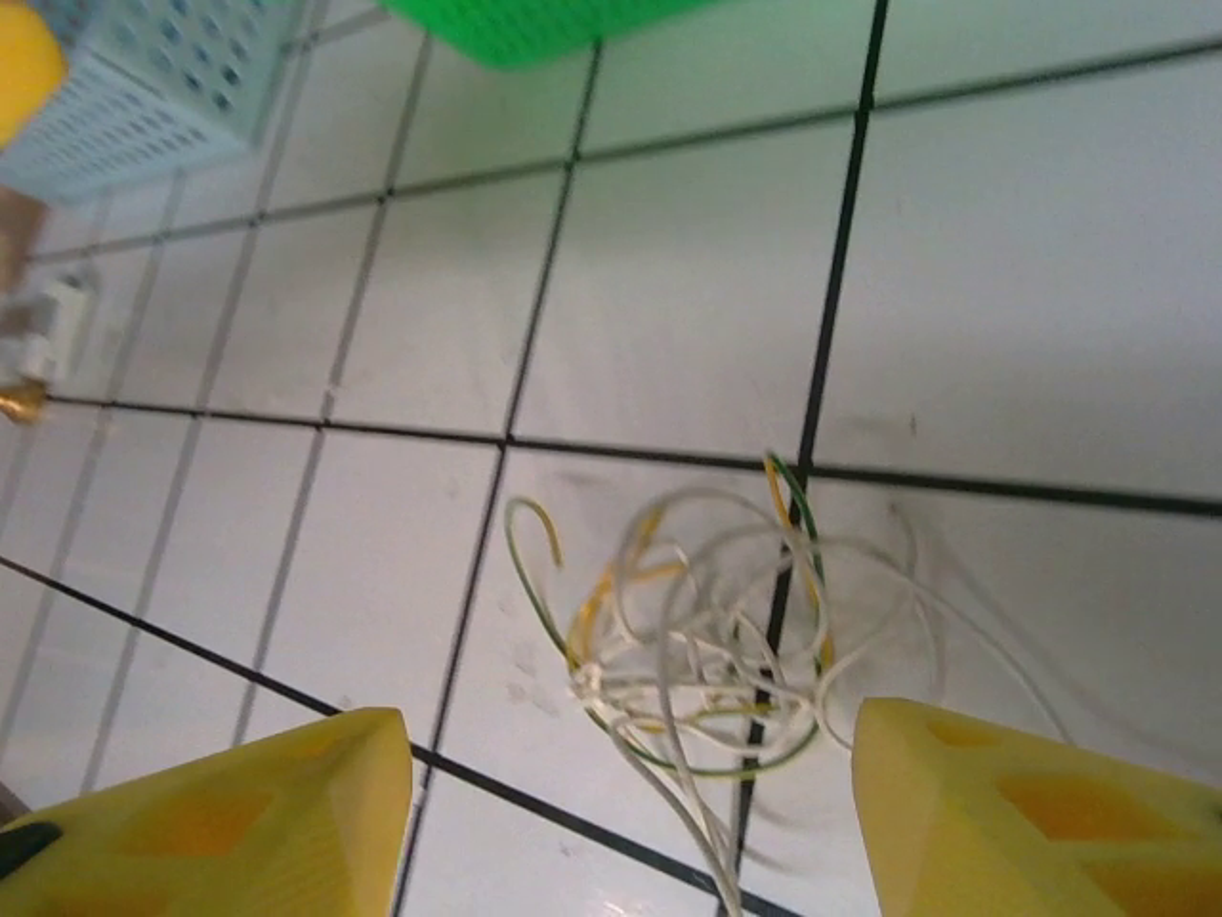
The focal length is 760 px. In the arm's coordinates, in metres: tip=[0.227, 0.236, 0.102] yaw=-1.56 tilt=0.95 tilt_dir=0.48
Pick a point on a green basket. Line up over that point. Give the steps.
Green basket: at (503, 33)
Going straight down, the gripper lands at: (853, 738)
Error right in the image ~ -0.078 m
Error up in the image ~ 0.224 m
Image right, in the arm's axes = (cos(yaw), sin(yaw)) = (cos(-1.56), sin(-1.56)) = (0.011, -1.000)
Image up, in the arm's axes = (-sin(yaw), cos(yaw)) = (1.000, 0.011)
Move = error right * image right + error up * image up = -0.078 * (0.011, -1.000) + 0.224 * (1.000, 0.011) = (0.223, 0.080) m
Goal = tip + move = (0.227, 0.236) + (0.223, 0.080) = (0.450, 0.316) m
Length of the move = sqrt(0.223**2 + 0.080**2) = 0.237 m
Lined up before moving (within 0.02 m)? 0.237 >= 0.02, so no
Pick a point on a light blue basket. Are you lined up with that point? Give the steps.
Light blue basket: at (172, 77)
Going straight down, the gripper lands at: (853, 738)
Error right in the image ~ -0.261 m
Error up in the image ~ 0.295 m
Image right, in the arm's axes = (cos(yaw), sin(yaw)) = (cos(-1.56), sin(-1.56)) = (0.011, -1.000)
Image up, in the arm's axes = (-sin(yaw), cos(yaw)) = (1.000, 0.011)
Move = error right * image right + error up * image up = -0.261 * (0.011, -1.000) + 0.295 * (1.000, 0.011) = (0.292, 0.264) m
Goal = tip + move = (0.227, 0.236) + (0.292, 0.264) = (0.519, 0.500) m
Length of the move = sqrt(0.292**2 + 0.264**2) = 0.394 m
Lined up (within 0.02 m)? 0.394 >= 0.02, so no
